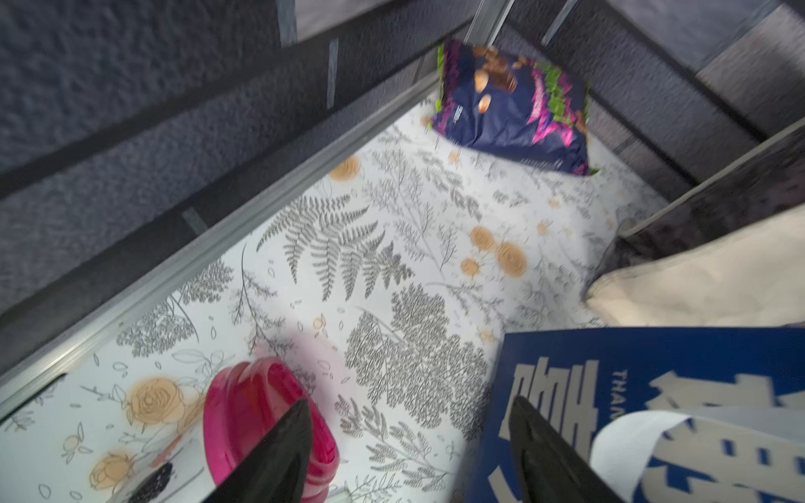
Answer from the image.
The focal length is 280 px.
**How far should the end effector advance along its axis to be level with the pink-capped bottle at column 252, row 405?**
3.4 cm

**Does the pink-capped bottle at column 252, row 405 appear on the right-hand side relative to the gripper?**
no

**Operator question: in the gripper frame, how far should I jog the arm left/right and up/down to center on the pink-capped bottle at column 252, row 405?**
8.0 cm to the left / 4.5 cm down

